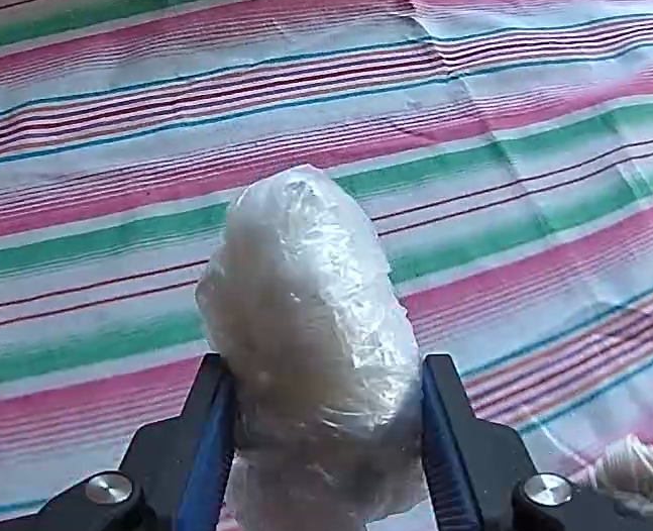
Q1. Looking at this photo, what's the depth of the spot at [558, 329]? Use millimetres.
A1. Around 254 mm.

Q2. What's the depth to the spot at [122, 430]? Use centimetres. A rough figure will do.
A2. Roughly 20 cm from the viewpoint.

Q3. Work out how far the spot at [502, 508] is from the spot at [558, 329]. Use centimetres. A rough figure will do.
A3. 19 cm

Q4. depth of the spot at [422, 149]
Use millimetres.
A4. About 292 mm.

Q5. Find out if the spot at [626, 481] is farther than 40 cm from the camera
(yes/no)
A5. no

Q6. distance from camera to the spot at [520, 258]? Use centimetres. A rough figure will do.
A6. 27 cm from the camera.

